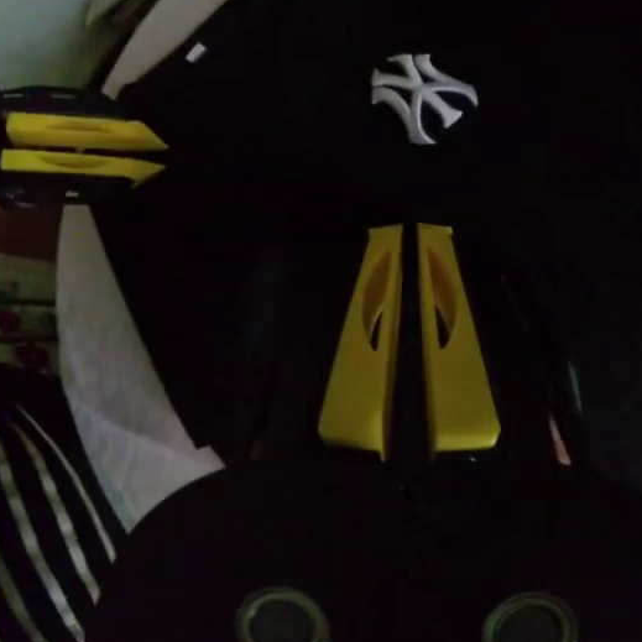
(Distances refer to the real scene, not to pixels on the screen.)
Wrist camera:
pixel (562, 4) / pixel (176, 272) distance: 16 inches
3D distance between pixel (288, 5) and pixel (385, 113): 7 inches
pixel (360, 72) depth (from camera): 9 inches
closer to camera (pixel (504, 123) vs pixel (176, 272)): pixel (504, 123)
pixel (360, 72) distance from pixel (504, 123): 5 inches
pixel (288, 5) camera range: 10 inches
